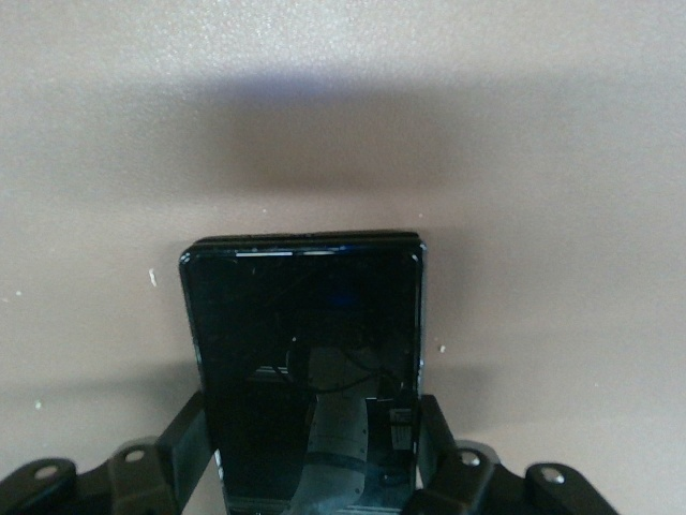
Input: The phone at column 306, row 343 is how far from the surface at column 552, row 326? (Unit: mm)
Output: About 85 mm.
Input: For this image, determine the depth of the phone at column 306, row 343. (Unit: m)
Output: 0.127 m or so.
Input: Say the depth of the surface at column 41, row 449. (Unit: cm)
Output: 15.3 cm.
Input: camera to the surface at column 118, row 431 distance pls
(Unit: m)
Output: Roughly 0.151 m.
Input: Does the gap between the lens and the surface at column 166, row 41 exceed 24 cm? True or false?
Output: false
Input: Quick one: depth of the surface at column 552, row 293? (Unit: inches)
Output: It's about 5.4 in away.
